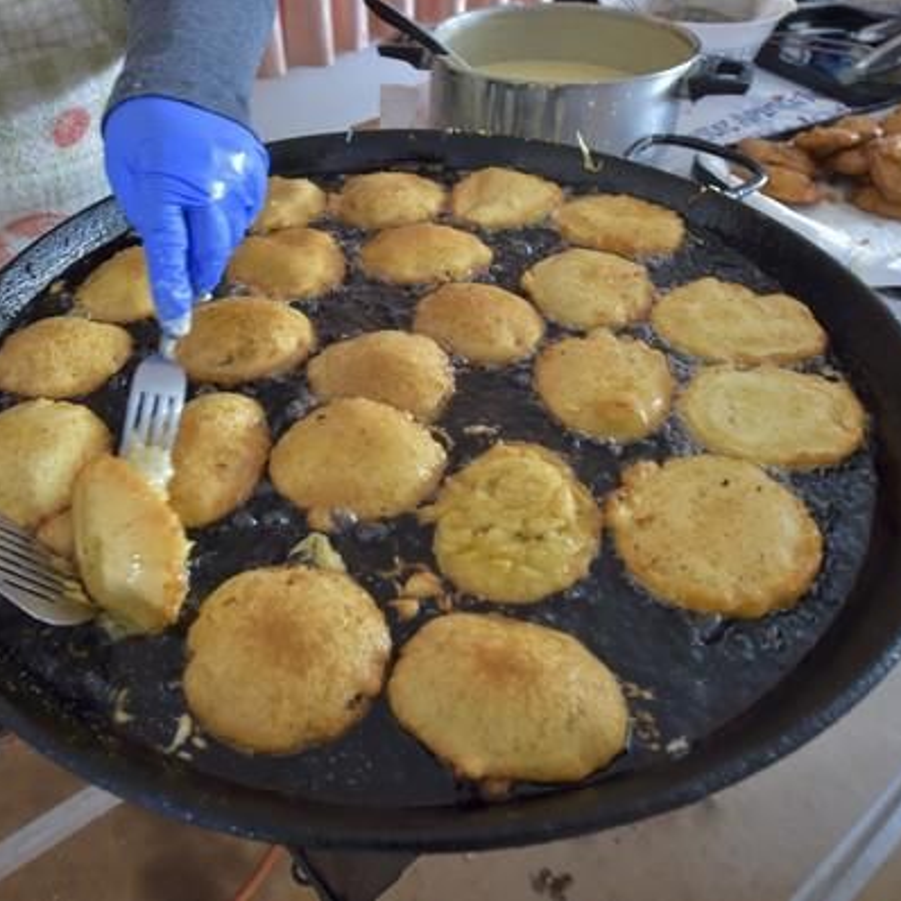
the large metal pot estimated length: 0.308 m
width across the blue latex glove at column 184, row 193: 0.092 m
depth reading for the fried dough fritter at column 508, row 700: 0.579 m
